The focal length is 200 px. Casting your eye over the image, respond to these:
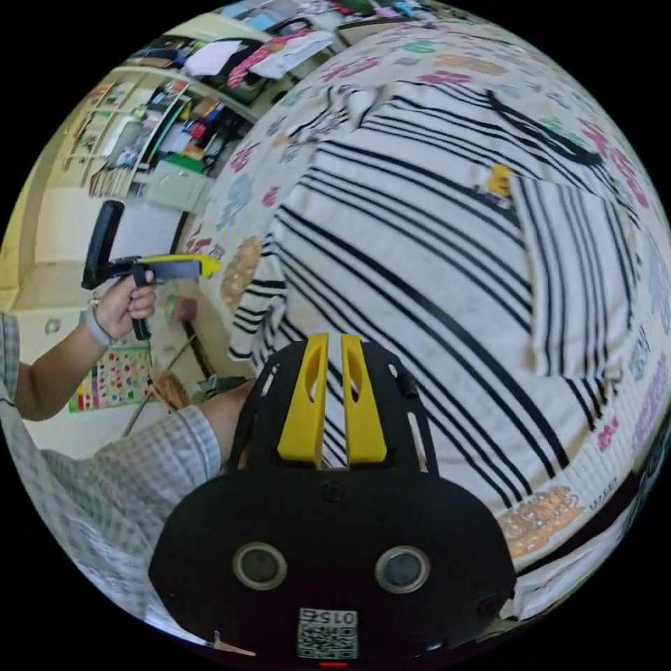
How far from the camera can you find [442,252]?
162 mm

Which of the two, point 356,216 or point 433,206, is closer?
point 433,206

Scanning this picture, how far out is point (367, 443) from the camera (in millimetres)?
62

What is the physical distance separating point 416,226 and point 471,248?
0.06 metres

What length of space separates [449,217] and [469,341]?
0.12 metres

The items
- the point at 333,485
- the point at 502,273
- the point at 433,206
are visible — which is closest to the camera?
the point at 333,485

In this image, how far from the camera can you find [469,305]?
0.15 metres

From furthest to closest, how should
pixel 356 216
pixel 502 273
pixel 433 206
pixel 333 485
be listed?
1. pixel 356 216
2. pixel 433 206
3. pixel 502 273
4. pixel 333 485

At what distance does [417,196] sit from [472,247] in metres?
0.08

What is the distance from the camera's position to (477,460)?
0.15 meters

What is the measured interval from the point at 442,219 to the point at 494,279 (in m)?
0.08

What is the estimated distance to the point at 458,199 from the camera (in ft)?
0.48

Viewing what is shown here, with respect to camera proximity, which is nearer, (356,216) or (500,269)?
(500,269)

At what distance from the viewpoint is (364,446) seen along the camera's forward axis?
0.06m

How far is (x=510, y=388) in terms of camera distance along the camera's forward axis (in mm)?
135

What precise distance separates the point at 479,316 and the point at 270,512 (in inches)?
7.64

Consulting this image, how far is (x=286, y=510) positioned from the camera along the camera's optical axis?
3.9cm

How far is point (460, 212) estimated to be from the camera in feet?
0.48

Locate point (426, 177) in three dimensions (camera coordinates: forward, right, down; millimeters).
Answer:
(159, 97, -180)

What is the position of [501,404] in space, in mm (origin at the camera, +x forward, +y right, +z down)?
(140, 152, 58)

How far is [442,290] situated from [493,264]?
2.23 inches

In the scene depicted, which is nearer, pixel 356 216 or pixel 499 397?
pixel 499 397

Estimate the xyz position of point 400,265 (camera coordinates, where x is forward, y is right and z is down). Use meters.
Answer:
(0.184, 0.063, -0.076)
